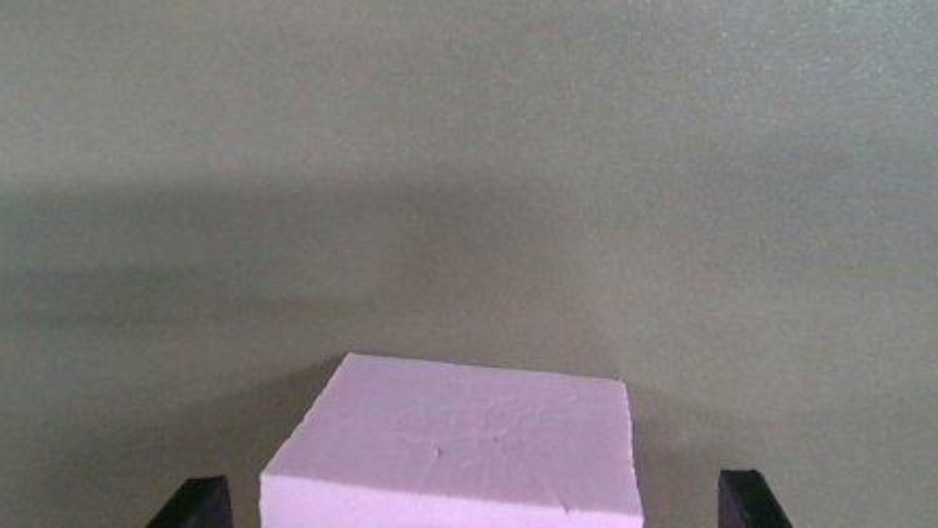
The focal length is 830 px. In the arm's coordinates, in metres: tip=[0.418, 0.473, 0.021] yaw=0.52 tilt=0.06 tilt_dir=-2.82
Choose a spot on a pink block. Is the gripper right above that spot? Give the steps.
Pink block: at (451, 516)
Where the gripper would land: (476, 488)
Error right in the image ~ 0.001 m
Error up in the image ~ 0.013 m (measured in the arm's xy plane; from this camera angle, the point appears below the landing spot)
Image right, in the arm's axes = (cos(yaw), sin(yaw)) = (cos(0.52), sin(0.52)) = (0.868, 0.497)
Image up, in the arm's axes = (-sin(yaw), cos(yaw)) = (-0.497, 0.868)
Move = error right * image right + error up * image up = 0.001 * (0.868, 0.497) + 0.013 * (-0.497, 0.868) = (-0.006, 0.012) m
New position = tip + move = (0.418, 0.473) + (-0.006, 0.012) = (0.412, 0.485) m
Length of the move = sqrt((-0.006)**2 + 0.012**2) = 0.013 m
Lined up (within 0.02 m)? 0.013 < 0.02, so yes
